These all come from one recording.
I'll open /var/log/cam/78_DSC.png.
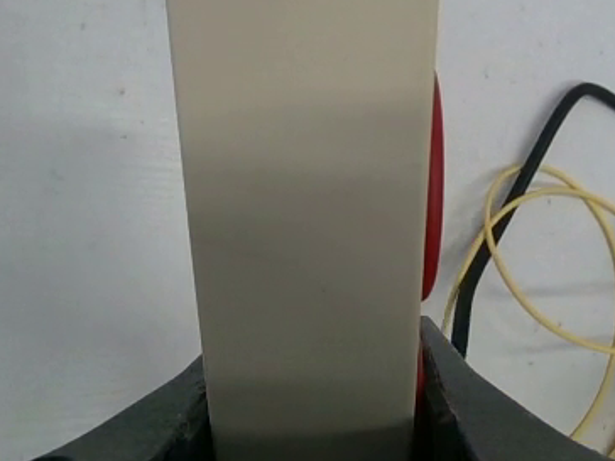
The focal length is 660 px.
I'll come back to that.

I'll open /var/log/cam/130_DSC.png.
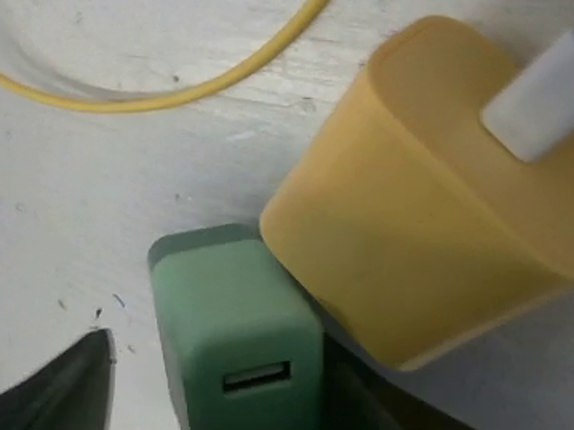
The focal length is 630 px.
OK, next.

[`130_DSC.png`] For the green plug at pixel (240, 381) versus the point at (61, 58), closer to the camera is the green plug at pixel (240, 381).
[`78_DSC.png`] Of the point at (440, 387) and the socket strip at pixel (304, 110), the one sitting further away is the point at (440, 387).
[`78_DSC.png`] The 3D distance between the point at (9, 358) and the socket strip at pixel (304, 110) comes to 21.9cm.
